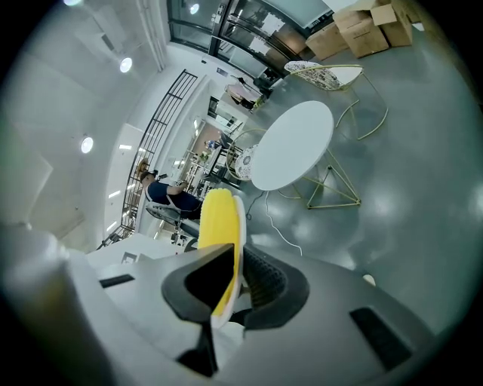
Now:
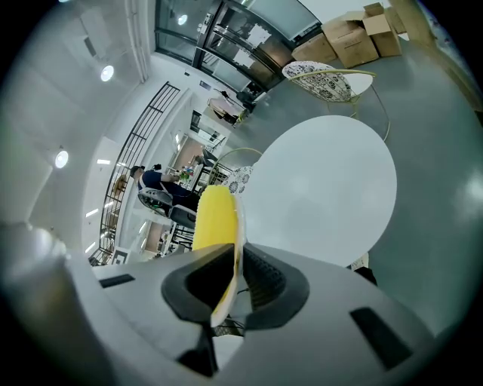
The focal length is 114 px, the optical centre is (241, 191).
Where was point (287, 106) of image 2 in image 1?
[301, 93]
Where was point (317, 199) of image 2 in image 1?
[290, 151]
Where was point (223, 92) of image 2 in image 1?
[240, 78]
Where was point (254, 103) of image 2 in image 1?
[271, 89]
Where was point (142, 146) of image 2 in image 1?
[163, 131]
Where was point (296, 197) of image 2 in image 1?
[280, 153]
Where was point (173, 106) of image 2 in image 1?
[192, 93]
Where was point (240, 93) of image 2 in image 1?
[257, 79]
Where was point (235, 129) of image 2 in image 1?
[252, 114]
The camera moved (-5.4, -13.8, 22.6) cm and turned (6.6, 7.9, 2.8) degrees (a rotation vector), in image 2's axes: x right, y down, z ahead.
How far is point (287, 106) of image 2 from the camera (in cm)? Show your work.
Same point in image 1: (301, 93)
Lens distortion: too large to triangulate
Depth by eye: about 196.3 cm
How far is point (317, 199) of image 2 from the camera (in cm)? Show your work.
Same point in image 1: (290, 151)
Lens distortion: too large to triangulate
Depth by eye: about 25.0 cm
